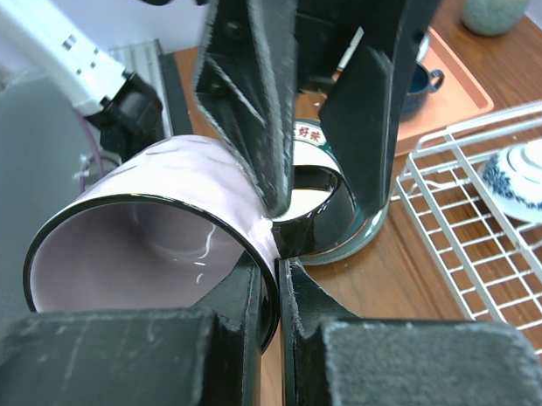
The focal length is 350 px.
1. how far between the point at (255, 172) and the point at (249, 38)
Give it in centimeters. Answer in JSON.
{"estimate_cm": 5.9}
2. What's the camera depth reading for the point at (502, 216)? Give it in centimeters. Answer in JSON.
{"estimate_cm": 40.2}
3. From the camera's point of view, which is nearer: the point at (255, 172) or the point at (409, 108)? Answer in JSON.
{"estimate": "point at (255, 172)"}
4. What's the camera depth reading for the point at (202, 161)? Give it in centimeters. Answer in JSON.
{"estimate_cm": 13.7}
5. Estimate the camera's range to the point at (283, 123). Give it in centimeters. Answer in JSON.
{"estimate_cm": 13.0}
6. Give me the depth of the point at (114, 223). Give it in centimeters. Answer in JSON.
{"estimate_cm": 15.4}
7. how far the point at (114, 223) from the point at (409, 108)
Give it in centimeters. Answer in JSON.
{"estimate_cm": 47.7}
